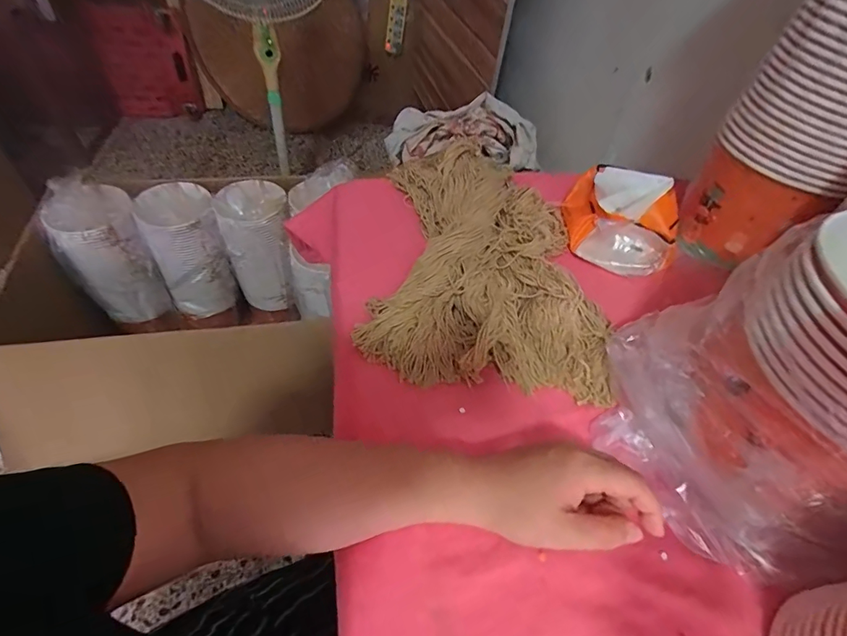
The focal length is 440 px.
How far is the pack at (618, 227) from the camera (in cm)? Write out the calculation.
Opposite edges: (561, 213), (678, 213)
True size ~ 14.3 cm
Size in the image = 678 - 561 = 117 px
Depth = focal length * true size / size in the image = 440 * 14.3 / 117 = 53.8 cm
